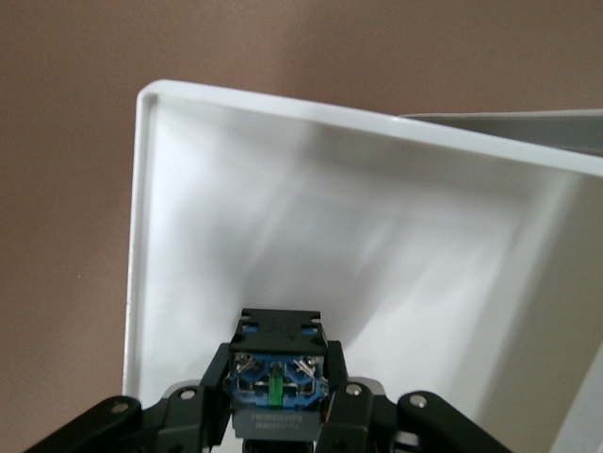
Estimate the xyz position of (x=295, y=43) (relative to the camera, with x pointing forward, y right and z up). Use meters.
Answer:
(0.265, -0.006, 0.134)

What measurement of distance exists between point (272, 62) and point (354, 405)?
0.239 m

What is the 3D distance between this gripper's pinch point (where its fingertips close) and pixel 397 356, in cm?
5.8

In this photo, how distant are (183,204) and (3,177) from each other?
216mm

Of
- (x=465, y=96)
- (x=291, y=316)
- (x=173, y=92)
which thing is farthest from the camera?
(x=465, y=96)

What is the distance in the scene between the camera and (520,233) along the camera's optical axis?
6.21 inches

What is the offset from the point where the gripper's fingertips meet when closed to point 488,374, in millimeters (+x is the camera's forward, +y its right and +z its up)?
(10, 100, -11)

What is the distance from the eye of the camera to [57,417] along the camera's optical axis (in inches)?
13.05

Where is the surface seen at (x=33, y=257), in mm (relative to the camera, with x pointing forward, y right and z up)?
(286, -214, -23)

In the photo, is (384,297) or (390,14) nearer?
(384,297)

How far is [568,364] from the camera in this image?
0.156m

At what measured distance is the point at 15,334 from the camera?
0.996 ft

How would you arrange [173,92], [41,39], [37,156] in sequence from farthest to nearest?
[37,156], [41,39], [173,92]

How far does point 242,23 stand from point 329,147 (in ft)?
0.555

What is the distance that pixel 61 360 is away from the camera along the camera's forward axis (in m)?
0.316

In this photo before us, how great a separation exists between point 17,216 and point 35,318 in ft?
0.290

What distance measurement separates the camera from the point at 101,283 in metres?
0.300

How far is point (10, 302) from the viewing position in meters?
0.295

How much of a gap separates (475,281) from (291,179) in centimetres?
9.6

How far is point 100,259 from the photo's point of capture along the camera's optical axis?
29.3 centimetres

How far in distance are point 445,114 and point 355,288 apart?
18.4 cm

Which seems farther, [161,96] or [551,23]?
[551,23]

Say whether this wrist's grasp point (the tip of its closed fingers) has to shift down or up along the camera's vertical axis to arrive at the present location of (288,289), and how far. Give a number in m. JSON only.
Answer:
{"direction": "up", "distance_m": 0.033}

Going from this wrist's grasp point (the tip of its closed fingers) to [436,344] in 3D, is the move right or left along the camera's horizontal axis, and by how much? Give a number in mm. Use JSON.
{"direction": "right", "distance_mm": 75}

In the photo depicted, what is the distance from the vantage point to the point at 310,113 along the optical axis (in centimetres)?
11.7

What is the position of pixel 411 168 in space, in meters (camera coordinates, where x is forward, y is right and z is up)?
(0.148, 0.044, 0.024)
